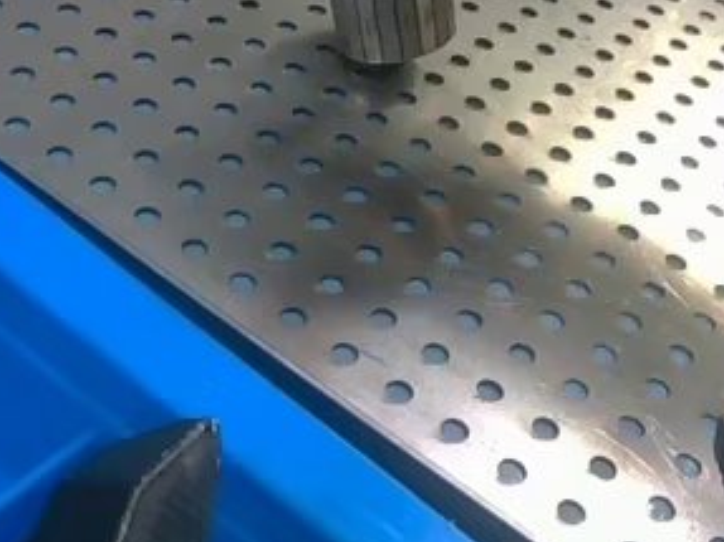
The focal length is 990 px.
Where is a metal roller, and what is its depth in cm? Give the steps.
Location: (394, 18)
Edge pixels: (334, 16), (455, 16)
Apparent span = 455 - 334 = 121 px
True span ≈ 3.7 cm
Depth = focal length · true span / apparent span = 990 · 3.7 / 121 = 30.3 cm
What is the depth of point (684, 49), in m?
0.35
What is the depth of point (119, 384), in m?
0.14
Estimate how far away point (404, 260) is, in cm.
25.2
